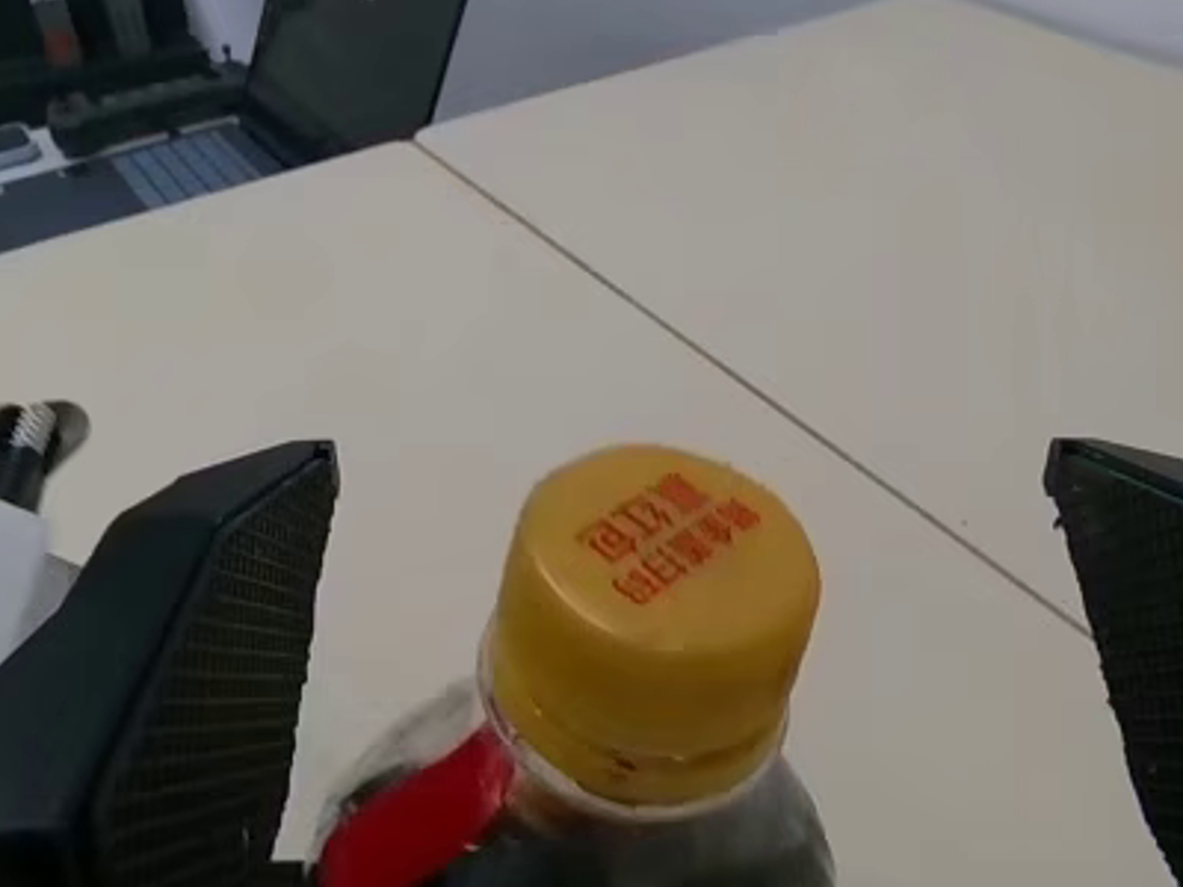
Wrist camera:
At what distance from the camera does the orange-yellow cap appear?
A) 3.8 centimetres B) 2.4 centimetres C) 6.1 centimetres D) 9.8 centimetres
D)
Edge to edge, how wide is the orange-yellow cap?
A) 2.7 centimetres B) 1.3 centimetres
A)
